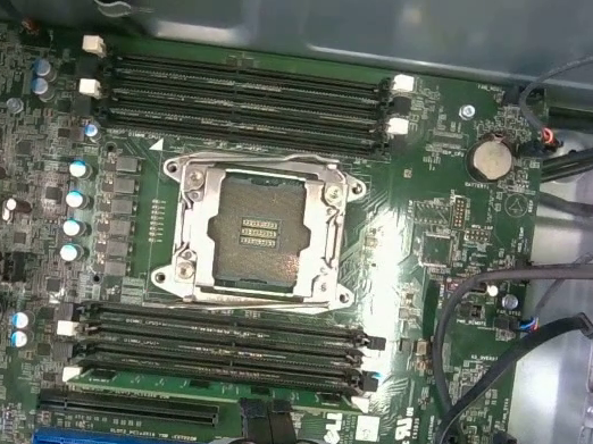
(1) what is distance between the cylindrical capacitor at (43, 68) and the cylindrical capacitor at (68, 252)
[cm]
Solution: 9.0 centimeters
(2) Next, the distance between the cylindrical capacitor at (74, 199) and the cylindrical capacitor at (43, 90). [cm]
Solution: 5.5 centimeters
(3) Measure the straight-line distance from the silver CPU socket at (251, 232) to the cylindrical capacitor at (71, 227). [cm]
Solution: 8.9 centimeters
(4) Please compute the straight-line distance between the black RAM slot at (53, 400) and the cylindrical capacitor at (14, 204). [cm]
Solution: 9.7 centimeters
